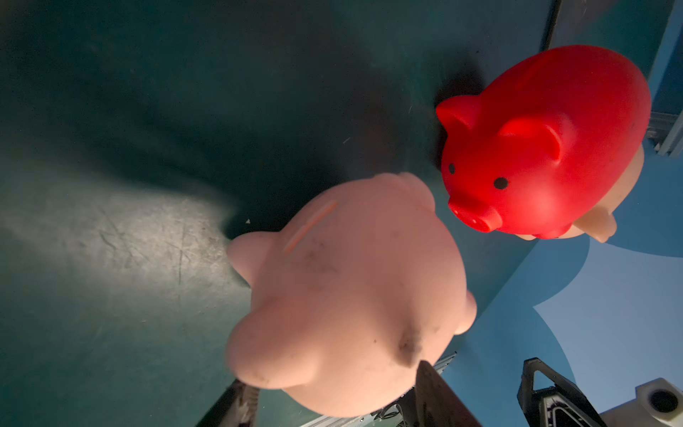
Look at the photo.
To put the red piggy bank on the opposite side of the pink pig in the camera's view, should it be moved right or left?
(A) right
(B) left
B

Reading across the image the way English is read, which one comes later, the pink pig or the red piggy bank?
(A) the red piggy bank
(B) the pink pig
A

